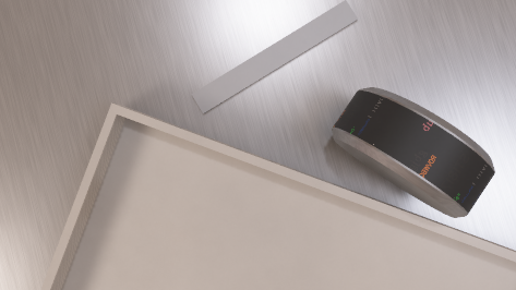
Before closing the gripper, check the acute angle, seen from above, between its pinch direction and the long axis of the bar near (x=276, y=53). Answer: 32°
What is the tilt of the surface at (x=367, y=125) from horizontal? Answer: 49°
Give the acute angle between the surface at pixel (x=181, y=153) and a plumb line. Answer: 90°
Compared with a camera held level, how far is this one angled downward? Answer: 89°
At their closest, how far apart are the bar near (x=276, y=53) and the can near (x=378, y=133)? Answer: 5 centimetres
